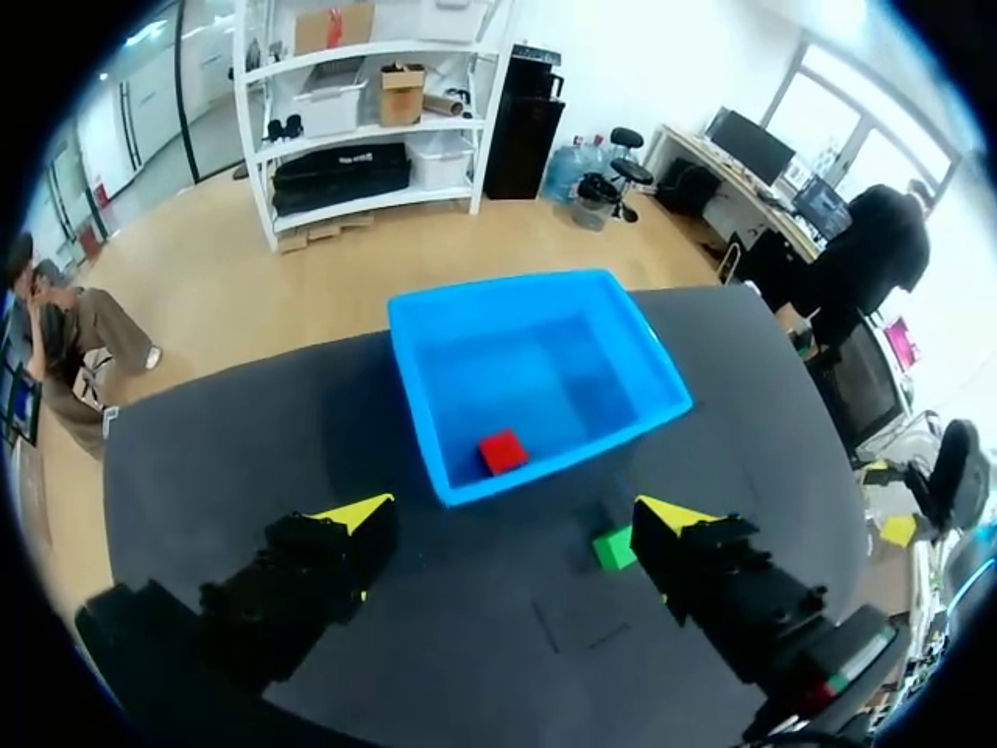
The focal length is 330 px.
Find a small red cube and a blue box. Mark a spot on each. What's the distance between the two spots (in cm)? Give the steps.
Small red cube: pixel (503, 452), depth ~ 24.3 cm
Blue box: pixel (552, 357), depth ~ 33.5 cm
Difference across the image ~ 9.1 cm
Depth difference = 33.5 - 24.3 = 9.2 cm
Distance = sqrt(difference across the image**2 + depth difference**2) = sqrt(9.1**2 + 9.2**2) = 12.9 cm
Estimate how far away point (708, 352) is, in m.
0.407
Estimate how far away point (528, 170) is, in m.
1.609
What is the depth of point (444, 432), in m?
0.272
